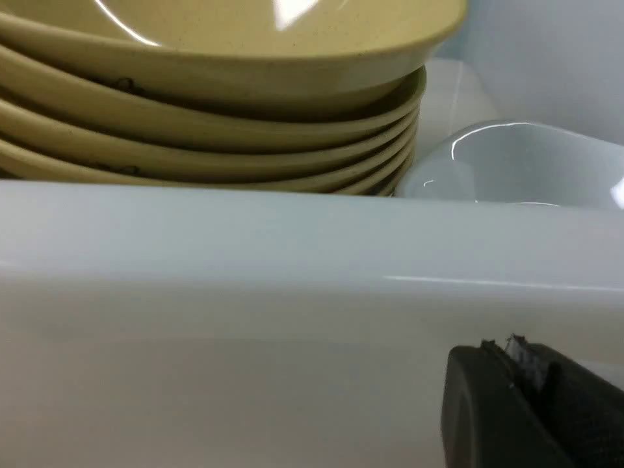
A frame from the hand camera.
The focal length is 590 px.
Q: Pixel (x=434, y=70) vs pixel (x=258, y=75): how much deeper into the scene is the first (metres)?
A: 0.400
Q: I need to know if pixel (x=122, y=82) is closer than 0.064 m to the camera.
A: no
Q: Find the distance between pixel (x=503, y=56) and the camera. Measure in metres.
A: 0.507
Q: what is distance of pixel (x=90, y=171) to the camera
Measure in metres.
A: 0.164
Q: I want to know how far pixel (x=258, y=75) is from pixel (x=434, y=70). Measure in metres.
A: 0.434
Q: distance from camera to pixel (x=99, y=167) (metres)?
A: 0.168
